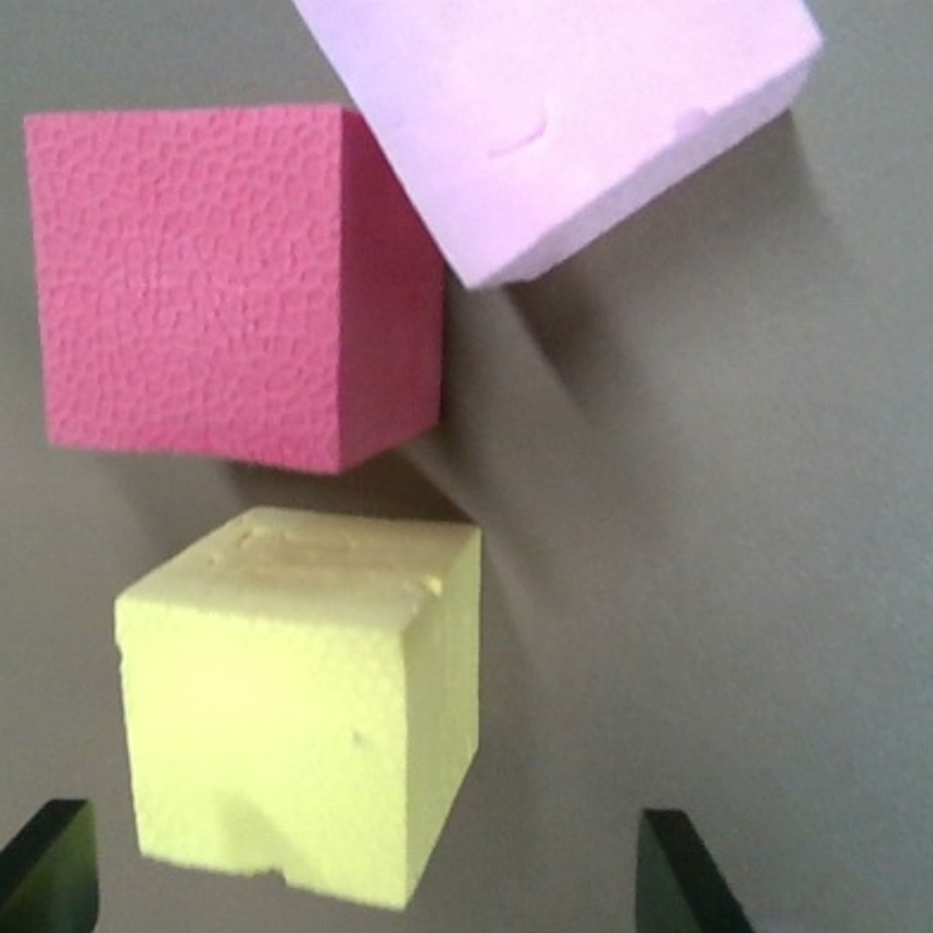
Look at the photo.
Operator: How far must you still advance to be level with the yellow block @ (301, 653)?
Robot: 0.6 centimetres
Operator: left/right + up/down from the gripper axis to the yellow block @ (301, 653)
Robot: left: 1.2 centimetres and up: 3.6 centimetres
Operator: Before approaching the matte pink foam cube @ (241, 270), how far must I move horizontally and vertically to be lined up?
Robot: left: 2.1 centimetres and up: 10.2 centimetres
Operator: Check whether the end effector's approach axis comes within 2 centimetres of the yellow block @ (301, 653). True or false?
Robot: false
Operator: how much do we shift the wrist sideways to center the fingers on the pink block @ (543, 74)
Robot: right: 2.7 centimetres
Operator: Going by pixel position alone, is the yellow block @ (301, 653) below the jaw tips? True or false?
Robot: false
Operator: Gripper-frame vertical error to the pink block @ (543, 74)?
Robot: up: 12.7 centimetres
